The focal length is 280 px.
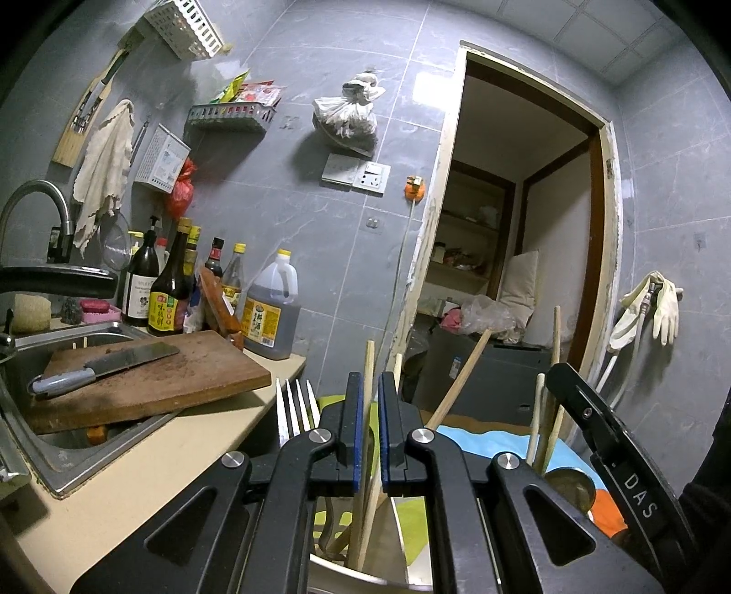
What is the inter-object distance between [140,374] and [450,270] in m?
2.01

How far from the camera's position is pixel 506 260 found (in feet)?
6.19

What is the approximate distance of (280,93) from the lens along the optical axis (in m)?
0.65

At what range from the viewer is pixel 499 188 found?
1.92m

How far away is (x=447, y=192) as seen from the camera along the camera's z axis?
1.98 metres

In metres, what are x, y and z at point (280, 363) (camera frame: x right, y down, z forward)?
(-0.199, 0.125, 0.611)

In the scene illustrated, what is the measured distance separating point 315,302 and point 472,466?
0.66 meters

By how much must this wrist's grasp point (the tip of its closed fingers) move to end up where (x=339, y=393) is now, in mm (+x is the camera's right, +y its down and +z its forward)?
(-74, 193, 596)

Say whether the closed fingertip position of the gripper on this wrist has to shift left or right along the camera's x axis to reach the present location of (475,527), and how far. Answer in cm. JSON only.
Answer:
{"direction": "right", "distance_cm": 2.4}

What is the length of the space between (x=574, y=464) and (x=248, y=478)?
0.53 metres

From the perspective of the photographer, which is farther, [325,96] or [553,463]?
[325,96]

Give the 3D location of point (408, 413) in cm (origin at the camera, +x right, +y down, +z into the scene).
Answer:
(1.5, 3.9, 9.8)

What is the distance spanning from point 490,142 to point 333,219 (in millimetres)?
1792

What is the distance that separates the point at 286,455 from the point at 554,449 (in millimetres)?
544

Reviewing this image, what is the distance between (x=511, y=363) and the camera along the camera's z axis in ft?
3.64

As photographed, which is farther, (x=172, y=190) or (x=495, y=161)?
(x=495, y=161)

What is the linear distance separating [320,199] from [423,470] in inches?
28.15

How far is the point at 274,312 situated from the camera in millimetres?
605

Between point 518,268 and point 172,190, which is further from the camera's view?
point 518,268

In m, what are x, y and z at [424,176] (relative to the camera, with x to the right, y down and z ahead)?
(0.156, -0.358, 0.694)

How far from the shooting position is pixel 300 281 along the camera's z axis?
0.70 meters

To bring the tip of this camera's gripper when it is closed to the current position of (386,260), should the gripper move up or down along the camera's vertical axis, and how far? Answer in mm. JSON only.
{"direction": "up", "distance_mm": 156}

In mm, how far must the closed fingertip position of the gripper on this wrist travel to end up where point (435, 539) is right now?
86

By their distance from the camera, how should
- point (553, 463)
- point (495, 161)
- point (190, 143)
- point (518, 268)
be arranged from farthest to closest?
point (495, 161) → point (518, 268) → point (190, 143) → point (553, 463)

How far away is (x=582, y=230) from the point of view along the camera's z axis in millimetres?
1070

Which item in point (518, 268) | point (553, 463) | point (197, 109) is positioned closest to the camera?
point (553, 463)

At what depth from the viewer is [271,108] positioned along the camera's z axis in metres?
0.62
